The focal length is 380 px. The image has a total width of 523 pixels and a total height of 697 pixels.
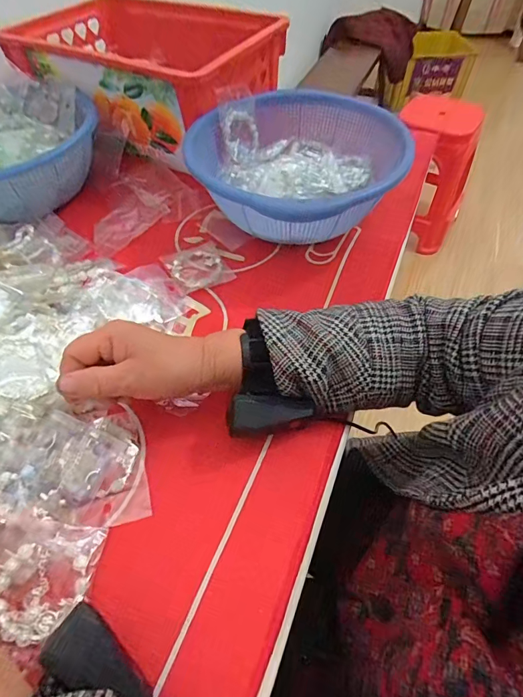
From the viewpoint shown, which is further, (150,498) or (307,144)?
(307,144)

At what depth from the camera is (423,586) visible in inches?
9.75

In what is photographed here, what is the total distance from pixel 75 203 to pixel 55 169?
0.393 ft

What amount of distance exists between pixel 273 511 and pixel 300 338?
0.146 m

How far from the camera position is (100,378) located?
0.277 m

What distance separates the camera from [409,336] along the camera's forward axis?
1.052 feet

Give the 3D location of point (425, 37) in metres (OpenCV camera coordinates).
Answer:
(0.630, -1.200, 1.478)

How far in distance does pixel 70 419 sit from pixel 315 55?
1.806 m

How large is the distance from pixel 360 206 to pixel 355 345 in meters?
0.160

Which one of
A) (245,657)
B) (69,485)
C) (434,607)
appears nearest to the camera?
(434,607)

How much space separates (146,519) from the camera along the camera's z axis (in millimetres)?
294

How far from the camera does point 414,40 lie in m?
1.412

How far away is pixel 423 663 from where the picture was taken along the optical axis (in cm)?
20.5

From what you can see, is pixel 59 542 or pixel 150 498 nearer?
pixel 59 542

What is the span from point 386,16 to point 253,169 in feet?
4.366

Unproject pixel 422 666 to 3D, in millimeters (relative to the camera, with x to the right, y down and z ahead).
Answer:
(86, 170, 205)

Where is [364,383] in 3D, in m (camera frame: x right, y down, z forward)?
(0.083, 0.028, 0.310)

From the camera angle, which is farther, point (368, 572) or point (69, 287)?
point (69, 287)

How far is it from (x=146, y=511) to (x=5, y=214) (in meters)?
0.405

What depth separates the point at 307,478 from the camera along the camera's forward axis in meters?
0.329

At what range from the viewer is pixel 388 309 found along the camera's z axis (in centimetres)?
33.2

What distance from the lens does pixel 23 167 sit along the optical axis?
0.432 m

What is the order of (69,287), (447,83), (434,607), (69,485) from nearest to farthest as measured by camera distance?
(434,607) → (69,485) → (69,287) → (447,83)
